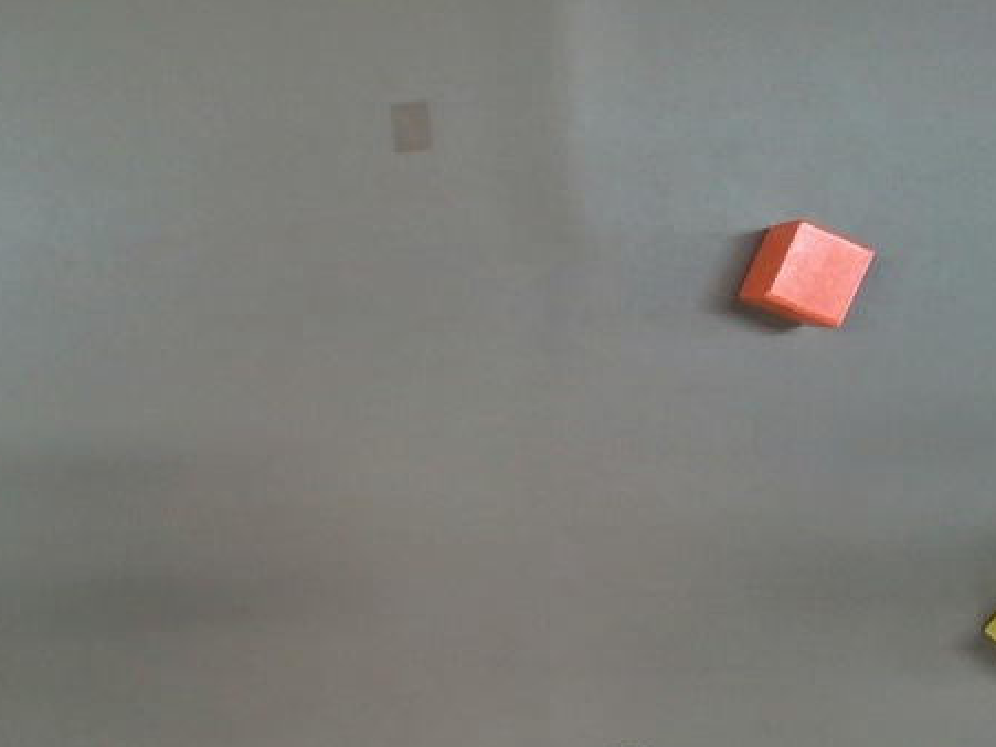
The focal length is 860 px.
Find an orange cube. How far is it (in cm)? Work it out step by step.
Position in the image: (809, 270)
Edge pixels: (759, 253), (854, 294)
Apparent size = √((854 - 759)² + (294 - 253)²) = 103 px
Real size ≈ 5.9 cm
Depth = focal length · real size / apparent size = 860 · 5.9 / 103 = 49.3 cm
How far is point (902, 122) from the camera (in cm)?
52.5
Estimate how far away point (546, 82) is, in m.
0.52
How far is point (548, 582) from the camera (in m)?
0.58
